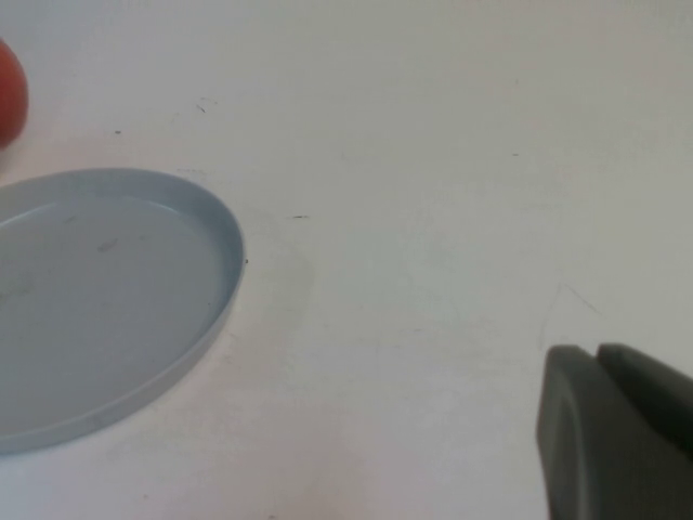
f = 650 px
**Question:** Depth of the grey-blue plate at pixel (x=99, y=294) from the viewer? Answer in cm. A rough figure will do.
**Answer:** Close to 32 cm.

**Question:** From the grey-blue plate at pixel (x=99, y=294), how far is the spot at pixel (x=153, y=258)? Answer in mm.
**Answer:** 33 mm or so.

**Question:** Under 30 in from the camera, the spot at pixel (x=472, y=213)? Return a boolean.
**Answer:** True

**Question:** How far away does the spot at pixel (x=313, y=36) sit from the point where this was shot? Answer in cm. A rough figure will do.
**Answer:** About 55 cm from the camera.

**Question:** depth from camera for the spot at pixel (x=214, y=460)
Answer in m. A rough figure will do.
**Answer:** The camera is 0.25 m from the spot at pixel (x=214, y=460).

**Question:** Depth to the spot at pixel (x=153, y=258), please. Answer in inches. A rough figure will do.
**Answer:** The depth is 13 in.

